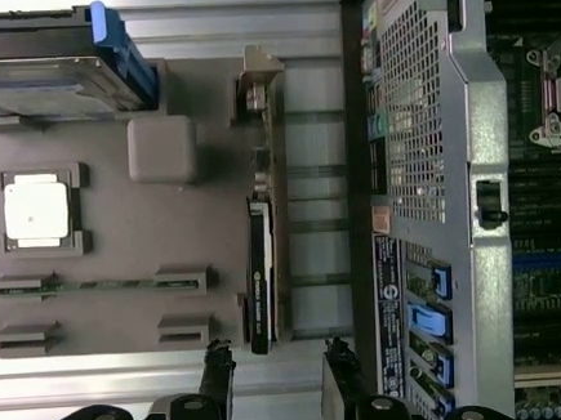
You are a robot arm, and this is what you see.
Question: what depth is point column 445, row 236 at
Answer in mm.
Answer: 234mm

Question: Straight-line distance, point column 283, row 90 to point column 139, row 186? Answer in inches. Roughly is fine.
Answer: 5in

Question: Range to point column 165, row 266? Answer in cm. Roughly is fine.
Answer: 36cm

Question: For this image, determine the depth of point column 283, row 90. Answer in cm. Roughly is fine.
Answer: 37cm

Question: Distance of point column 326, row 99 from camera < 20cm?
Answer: Nope

